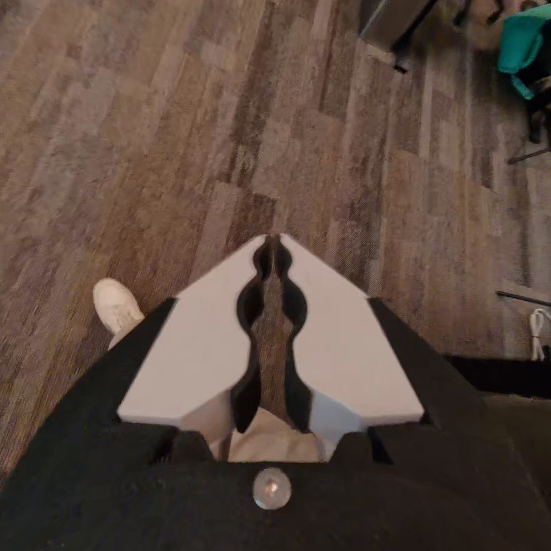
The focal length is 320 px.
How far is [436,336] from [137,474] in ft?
5.169

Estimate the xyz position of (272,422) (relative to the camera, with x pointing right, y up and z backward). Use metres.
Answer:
(-0.007, -0.339, -0.742)

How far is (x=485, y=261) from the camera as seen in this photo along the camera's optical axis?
163.2 cm

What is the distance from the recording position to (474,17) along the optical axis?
2085 mm

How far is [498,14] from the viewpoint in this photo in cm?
208.2

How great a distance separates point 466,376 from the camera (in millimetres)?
629

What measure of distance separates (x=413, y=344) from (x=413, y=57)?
2240mm

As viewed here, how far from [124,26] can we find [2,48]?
420mm

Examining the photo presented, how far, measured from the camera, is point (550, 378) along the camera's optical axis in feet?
1.656

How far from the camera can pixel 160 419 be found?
64 mm

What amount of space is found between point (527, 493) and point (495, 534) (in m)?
0.013

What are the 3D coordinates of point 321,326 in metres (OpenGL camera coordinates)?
(0.012, -0.014, -0.087)

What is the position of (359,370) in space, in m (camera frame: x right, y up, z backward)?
(0.019, -0.022, -0.075)

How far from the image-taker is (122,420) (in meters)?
0.064

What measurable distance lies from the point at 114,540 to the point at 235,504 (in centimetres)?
1.7

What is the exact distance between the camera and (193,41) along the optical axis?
1322 millimetres

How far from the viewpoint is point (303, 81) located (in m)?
1.478
